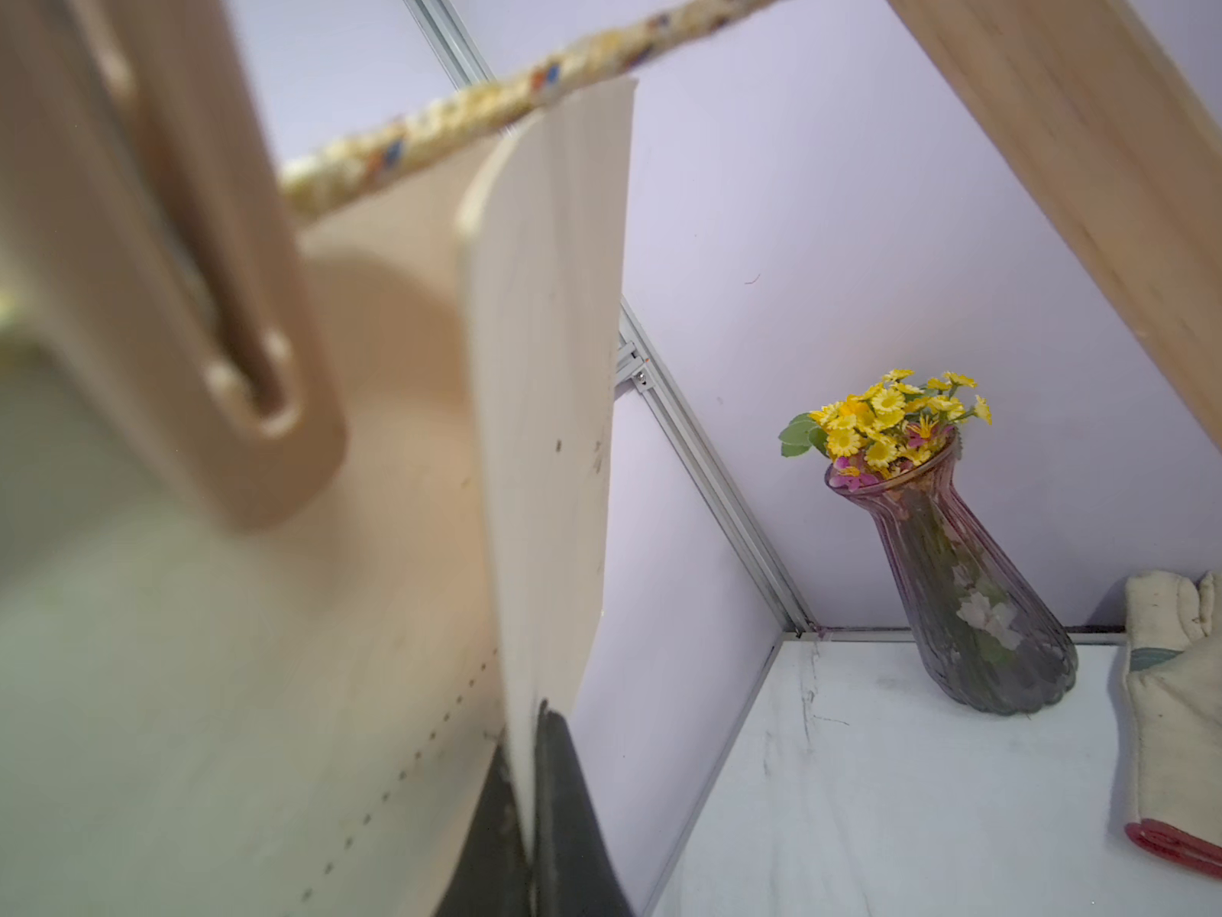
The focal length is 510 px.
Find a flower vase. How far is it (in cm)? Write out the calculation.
Pixel: (997, 651)
Edge pixels: (899, 475), (1029, 712)
Span in pixels = √((1029 − 899)² + (712 − 475)²) = 270 px
Real span ≈ 21.0 cm
Depth = focal length × real span ÷ span in pixels = 510 × 21.0 ÷ 270 = 39.7 cm
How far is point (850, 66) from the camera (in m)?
0.399
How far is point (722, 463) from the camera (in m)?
0.644
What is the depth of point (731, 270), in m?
0.531
